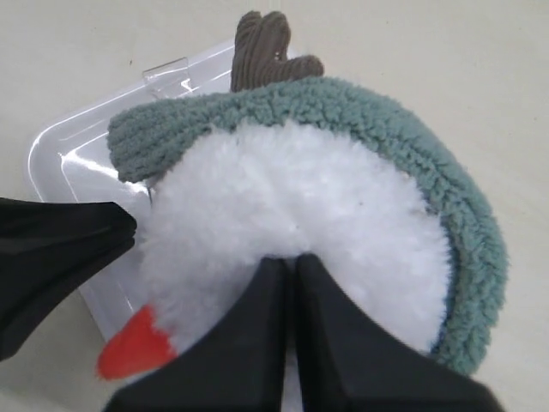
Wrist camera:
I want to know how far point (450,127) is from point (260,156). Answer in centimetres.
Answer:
25.4 centimetres
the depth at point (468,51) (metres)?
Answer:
0.338 metres
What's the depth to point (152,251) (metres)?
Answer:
0.130 metres
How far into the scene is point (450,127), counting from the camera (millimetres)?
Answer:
327 millimetres
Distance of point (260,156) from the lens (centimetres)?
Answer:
11.9 centimetres
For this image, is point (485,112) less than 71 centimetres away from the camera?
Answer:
Yep
